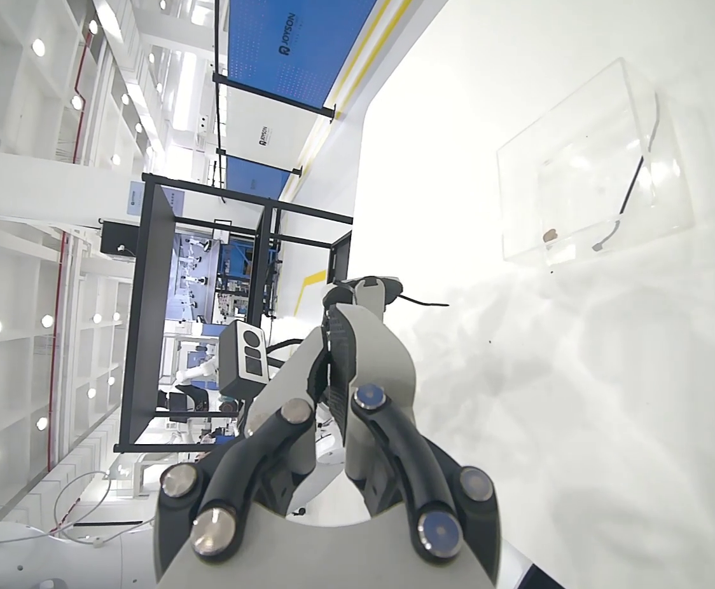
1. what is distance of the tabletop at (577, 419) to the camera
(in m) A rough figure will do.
0.21
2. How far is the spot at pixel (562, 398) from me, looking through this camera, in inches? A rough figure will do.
9
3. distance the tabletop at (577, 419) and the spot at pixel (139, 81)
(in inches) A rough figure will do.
232
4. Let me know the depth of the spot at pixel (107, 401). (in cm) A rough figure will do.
454
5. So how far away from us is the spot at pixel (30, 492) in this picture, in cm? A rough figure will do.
288
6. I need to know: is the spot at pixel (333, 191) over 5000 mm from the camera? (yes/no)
No
